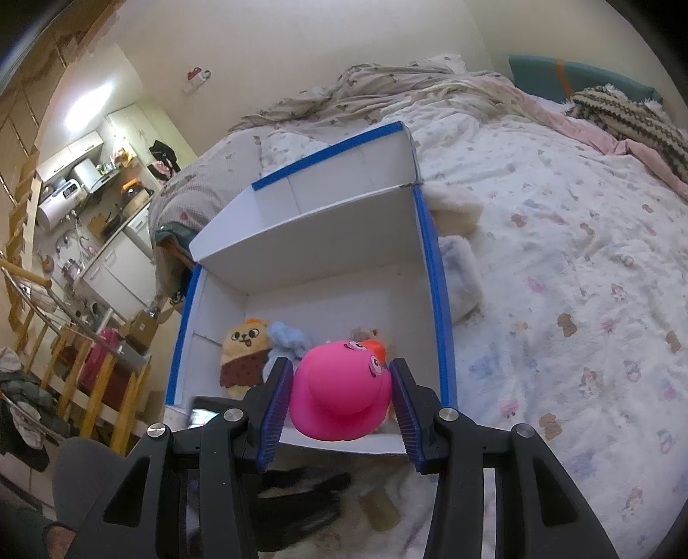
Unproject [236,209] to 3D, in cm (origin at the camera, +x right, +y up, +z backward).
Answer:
(-21.0, 17.7, -47.4)

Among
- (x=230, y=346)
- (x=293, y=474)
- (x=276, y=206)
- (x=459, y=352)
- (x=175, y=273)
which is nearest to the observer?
(x=293, y=474)

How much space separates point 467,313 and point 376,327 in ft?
0.381

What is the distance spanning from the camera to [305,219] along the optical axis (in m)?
0.287

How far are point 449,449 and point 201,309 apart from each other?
15.23 inches

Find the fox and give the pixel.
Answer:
[365,334]

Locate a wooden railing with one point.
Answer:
(98,387)

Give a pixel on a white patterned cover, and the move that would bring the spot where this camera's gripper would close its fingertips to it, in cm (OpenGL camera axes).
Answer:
[559,301], offset (25.5, 3.3, -10.4)

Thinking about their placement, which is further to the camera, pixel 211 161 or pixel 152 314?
pixel 152 314

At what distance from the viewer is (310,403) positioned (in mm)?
100

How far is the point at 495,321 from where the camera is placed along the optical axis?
10.71 inches

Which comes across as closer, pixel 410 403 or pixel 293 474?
pixel 410 403

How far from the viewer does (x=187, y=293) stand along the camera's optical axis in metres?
0.346

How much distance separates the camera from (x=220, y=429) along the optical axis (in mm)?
65

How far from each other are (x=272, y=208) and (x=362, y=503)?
0.540 meters

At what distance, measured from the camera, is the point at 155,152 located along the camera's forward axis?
2.318 m

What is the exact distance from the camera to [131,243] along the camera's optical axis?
6.921 ft

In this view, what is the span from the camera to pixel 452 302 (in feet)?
0.937

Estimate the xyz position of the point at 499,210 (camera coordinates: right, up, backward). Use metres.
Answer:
(0.264, 0.147, -0.371)

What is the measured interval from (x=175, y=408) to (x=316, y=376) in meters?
0.288
